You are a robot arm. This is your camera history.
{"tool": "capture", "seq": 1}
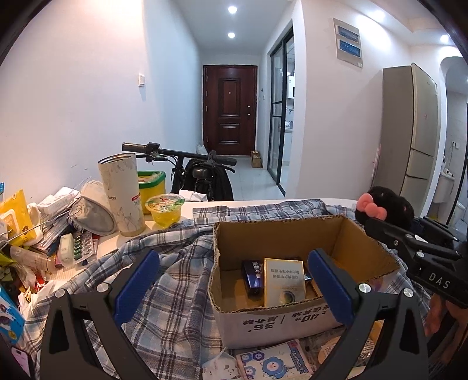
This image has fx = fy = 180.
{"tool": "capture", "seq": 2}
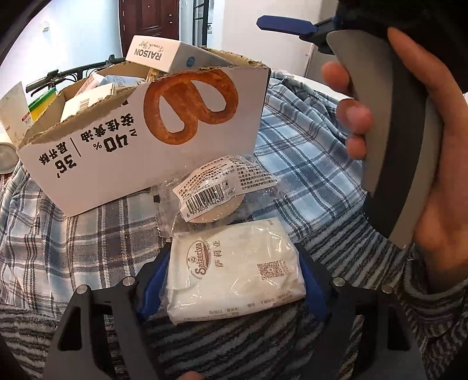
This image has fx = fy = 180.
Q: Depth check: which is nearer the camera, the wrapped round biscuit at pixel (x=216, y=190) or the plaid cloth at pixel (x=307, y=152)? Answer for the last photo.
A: wrapped round biscuit
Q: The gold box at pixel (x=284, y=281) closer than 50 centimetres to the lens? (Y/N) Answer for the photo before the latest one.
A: Y
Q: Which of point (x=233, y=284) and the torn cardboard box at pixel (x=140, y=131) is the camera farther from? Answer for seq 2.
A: torn cardboard box at pixel (x=140, y=131)
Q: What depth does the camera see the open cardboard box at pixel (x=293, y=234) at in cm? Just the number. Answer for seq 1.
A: 24.8
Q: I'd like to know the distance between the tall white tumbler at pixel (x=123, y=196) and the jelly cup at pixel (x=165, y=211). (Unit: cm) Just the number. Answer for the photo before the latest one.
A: 9.2
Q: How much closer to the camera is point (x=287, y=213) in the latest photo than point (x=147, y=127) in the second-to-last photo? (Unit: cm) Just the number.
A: 105.9
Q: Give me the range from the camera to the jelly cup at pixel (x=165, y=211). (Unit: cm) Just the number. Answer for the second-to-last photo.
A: 34.0
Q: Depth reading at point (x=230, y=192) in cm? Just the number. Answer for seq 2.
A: 10.9
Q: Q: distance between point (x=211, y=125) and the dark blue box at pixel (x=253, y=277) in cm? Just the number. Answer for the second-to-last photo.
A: 403.1
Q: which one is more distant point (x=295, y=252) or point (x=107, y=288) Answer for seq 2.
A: point (x=295, y=252)
